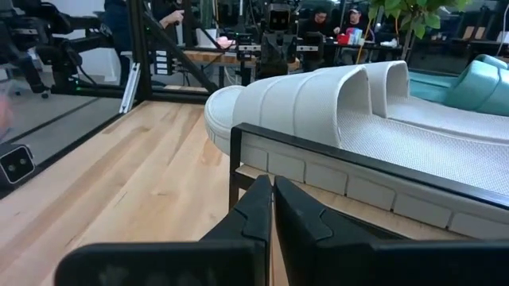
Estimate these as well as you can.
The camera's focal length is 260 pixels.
So is the grey slide at [366, 119] left of the fingers, or right of them?
The answer is right.

What's the approach-axis offset to the grey slide at [366, 119] from the fingertips (cm)?
I'd say 10.7cm.

